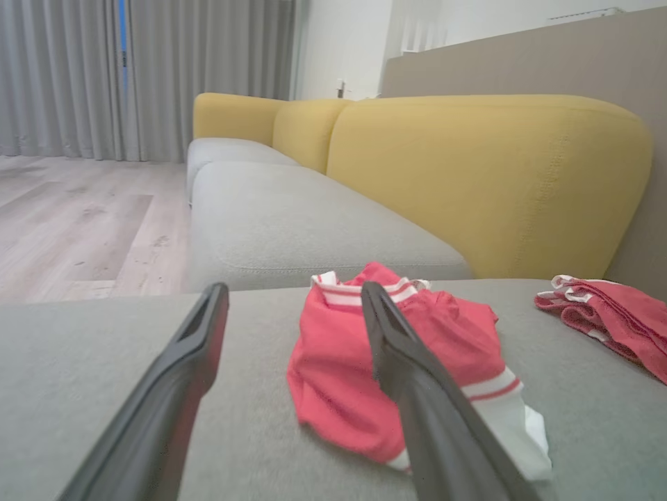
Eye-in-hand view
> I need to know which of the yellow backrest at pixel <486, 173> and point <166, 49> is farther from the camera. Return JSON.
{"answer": "point <166, 49>"}
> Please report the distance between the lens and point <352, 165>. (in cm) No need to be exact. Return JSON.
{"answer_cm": 138}
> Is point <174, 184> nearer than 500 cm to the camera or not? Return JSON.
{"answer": true}
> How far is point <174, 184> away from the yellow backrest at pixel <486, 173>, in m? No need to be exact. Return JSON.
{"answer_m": 2.22}
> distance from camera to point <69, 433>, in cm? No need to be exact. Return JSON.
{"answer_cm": 18}
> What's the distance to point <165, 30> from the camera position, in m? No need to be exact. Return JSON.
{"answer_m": 2.81}
